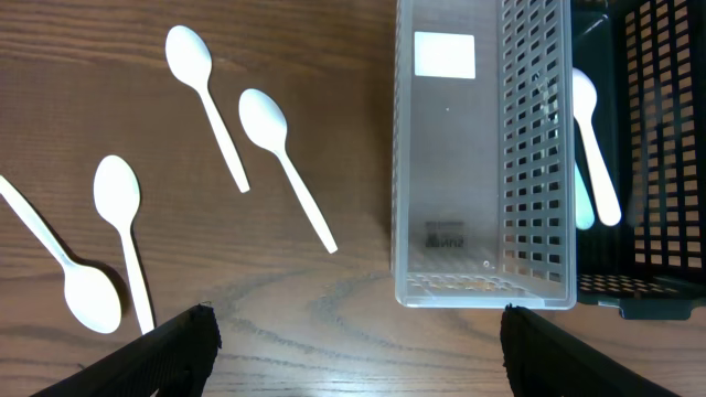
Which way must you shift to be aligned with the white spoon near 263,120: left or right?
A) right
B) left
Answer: B
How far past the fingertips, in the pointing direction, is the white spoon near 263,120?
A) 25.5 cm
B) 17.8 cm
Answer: A
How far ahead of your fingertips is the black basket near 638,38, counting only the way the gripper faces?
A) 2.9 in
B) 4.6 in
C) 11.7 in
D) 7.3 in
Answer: C
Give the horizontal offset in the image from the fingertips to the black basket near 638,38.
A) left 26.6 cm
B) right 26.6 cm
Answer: B
